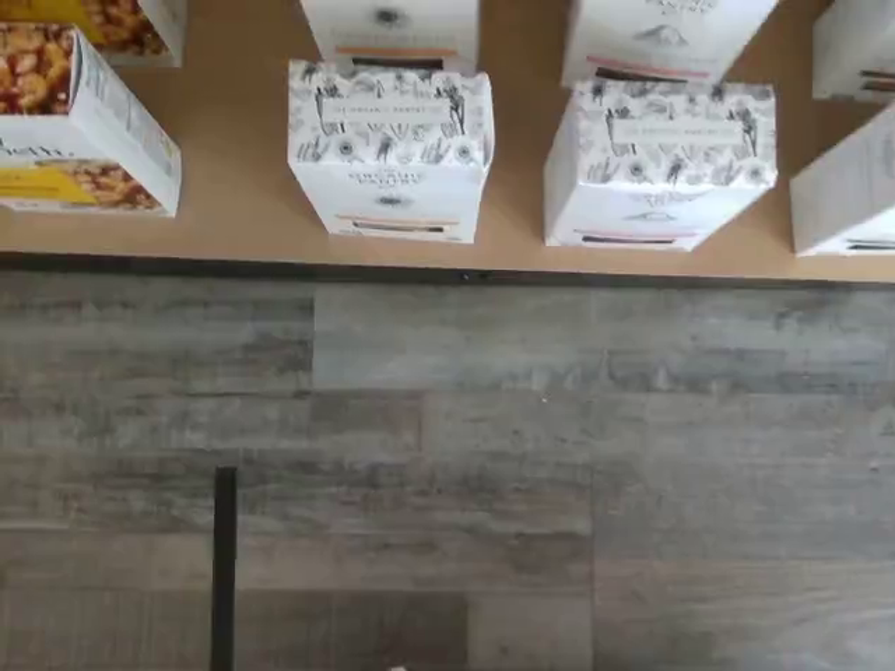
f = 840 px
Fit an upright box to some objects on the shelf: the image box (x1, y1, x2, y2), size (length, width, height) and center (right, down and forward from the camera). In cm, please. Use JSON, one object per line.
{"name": "white patterned box", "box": [288, 62, 495, 243], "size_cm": [12.2, 6.5, 19.1], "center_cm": [-3.5, -11.7, 60.0]}
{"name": "white patterned box", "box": [545, 80, 778, 252], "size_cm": [12.5, 6.7, 18.4], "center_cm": [13.6, -10.8, 60.3]}

